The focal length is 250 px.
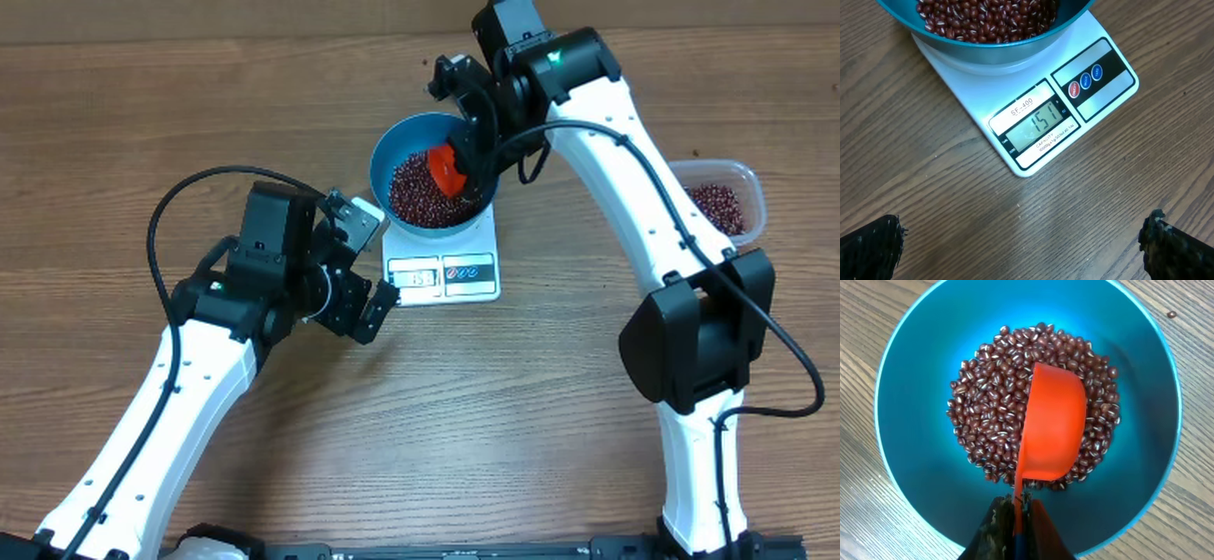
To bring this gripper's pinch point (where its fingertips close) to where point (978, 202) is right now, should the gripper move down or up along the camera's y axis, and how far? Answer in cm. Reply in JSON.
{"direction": "down", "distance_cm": 2.2}

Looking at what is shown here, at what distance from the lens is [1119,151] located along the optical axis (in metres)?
0.249

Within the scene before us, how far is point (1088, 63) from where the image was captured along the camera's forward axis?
238 millimetres

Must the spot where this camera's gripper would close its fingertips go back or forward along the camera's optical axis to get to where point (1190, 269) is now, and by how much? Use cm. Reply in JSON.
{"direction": "back", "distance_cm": 2.5}

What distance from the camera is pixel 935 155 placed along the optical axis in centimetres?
23.0

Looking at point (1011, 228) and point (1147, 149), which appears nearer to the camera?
point (1011, 228)

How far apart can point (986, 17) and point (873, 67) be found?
0.123 metres

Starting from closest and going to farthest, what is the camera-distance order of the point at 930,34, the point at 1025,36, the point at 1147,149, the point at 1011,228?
the point at 930,34 < the point at 1025,36 < the point at 1011,228 < the point at 1147,149

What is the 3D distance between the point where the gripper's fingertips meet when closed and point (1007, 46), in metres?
0.101

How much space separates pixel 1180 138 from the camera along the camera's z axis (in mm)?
257

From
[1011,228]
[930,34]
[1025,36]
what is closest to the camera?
[930,34]

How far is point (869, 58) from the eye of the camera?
238 millimetres

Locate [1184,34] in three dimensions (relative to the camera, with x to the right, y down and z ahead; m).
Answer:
(0.173, -0.117, 0.277)

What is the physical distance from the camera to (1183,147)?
25.6 cm

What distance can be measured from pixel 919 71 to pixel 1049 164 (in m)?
0.152

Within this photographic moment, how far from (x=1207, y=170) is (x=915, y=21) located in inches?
11.86

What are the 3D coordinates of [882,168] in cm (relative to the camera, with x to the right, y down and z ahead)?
(-12.9, 2.6, 22.3)

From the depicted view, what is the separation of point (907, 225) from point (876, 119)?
10.1 cm

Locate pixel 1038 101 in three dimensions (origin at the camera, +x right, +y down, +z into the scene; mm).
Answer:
(10, -35, 228)

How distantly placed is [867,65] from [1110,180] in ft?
0.839

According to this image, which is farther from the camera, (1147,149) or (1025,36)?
(1147,149)

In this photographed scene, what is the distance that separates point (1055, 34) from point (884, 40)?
18.1cm

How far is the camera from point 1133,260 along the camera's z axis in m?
0.233

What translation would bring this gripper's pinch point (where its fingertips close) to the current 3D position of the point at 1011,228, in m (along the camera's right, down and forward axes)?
(-0.012, 0.045, 0.132)

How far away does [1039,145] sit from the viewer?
22.5 centimetres

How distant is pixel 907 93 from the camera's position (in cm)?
23.7
